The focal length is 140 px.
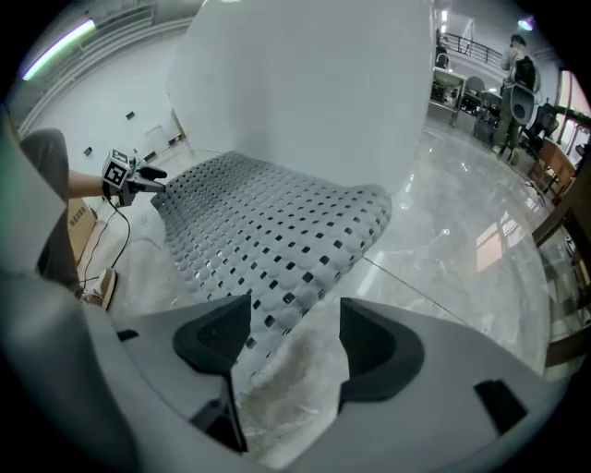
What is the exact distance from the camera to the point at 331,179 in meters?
0.321

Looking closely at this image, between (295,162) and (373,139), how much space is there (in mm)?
214

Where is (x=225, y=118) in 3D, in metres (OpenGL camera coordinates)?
(-0.262, 0.424, -0.410)

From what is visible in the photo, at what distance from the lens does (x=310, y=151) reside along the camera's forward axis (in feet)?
1.016

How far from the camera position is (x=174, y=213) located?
32.0 cm

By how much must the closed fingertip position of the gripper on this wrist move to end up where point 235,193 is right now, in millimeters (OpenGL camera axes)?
(-150, 153, -241)

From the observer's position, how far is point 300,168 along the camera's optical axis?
0.366 meters

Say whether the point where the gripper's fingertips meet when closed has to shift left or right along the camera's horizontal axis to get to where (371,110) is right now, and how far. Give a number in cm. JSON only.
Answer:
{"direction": "right", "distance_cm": 13.5}

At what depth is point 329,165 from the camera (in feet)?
0.994

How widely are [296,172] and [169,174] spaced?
2.694ft

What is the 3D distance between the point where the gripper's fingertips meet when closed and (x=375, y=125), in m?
0.288

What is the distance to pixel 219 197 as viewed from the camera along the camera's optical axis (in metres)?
0.345

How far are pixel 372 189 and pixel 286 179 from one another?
0.213 m

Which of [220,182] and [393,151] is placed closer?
[393,151]

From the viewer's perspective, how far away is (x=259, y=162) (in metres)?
0.450

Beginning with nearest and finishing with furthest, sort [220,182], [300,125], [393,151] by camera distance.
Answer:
[393,151] → [300,125] → [220,182]

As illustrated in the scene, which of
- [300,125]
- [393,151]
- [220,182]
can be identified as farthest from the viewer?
[220,182]

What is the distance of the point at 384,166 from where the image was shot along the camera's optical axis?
22.7cm

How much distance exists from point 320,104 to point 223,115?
0.413 m

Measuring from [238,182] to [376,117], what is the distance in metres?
0.370

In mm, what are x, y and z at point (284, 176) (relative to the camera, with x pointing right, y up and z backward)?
(-29, 150, -371)

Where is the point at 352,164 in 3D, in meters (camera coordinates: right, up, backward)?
(0.120, 0.140, -0.267)

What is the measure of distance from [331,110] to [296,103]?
85mm

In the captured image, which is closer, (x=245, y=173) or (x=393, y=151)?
(x=393, y=151)

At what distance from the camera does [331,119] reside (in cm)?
22.8

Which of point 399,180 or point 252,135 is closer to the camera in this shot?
point 399,180
